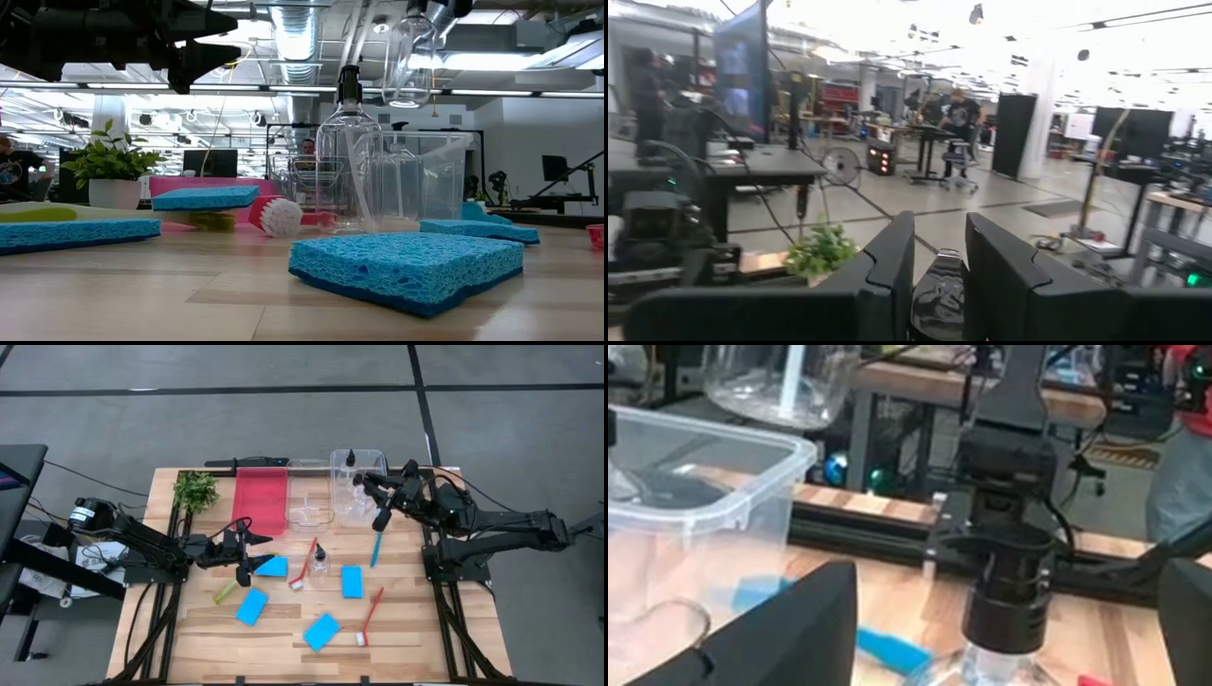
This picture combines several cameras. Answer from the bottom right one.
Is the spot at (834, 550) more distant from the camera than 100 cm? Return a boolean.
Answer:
false
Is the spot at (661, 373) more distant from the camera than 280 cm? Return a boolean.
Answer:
true
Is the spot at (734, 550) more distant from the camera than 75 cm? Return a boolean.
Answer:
false
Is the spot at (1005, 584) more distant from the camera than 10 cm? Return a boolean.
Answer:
true
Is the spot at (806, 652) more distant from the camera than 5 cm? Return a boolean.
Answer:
true
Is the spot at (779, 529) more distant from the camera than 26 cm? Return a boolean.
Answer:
true
